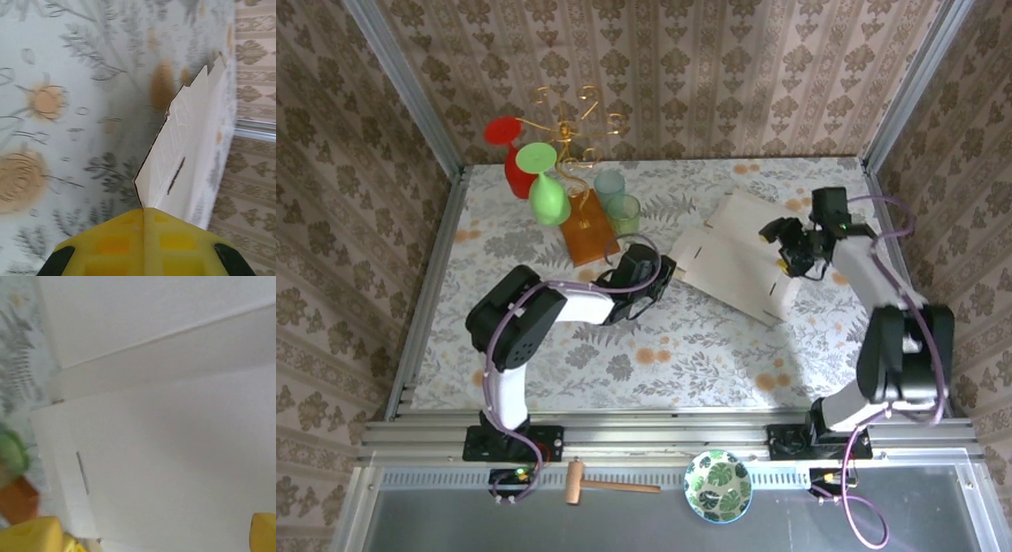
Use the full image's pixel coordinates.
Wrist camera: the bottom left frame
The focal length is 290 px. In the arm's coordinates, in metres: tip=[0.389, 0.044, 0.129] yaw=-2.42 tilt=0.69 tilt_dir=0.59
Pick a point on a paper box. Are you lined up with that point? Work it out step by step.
Paper box: at (196, 448)
Going straight down, the gripper lands at: (271, 424)
Offset right in the picture ≈ -0.043 m
Offset up in the picture ≈ -0.022 m
Picture right, in the arm's axes = (cos(yaw), sin(yaw)) = (cos(-2.42), sin(-2.42)) = (-0.751, -0.661)
Picture up, in the arm's axes = (-sin(yaw), cos(yaw)) = (0.661, -0.751)
Move = offset right × picture right + offset up × picture up = -0.043 × (-0.751, -0.661) + (-0.022) × (0.661, -0.751) = (0.018, 0.045) m
Target = tip + move = (0.389, 0.044) + (0.018, 0.045) = (0.407, 0.089) m
Distance to move = √(0.018² + 0.045²) = 0.048 m
Lined up (within 0.02 m)? 0.048 ≥ 0.02, so no
